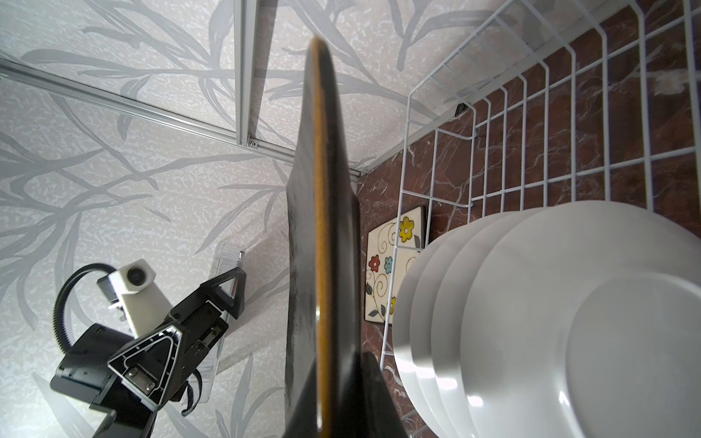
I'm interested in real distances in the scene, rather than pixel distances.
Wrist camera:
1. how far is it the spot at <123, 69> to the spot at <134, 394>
The Euclidean distance from the spot at <123, 69> to the spot at <134, 394> measures 620 millimeters.
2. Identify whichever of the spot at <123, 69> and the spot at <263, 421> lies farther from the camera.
In terms of distance to the camera, between the spot at <123, 69> and the spot at <263, 421> the larger belongs to the spot at <263, 421>.
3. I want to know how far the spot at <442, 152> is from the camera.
From where the picture was taken, the spot at <442, 152> is about 482 millimeters away.
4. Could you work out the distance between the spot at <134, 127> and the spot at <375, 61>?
The distance from the spot at <134, 127> to the spot at <375, 61> is 676 millimeters.
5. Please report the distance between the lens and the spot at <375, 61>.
The camera sees the spot at <375, 61> at a depth of 436 millimeters.
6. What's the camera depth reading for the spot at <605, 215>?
The camera is separated from the spot at <605, 215> by 162 millimeters.
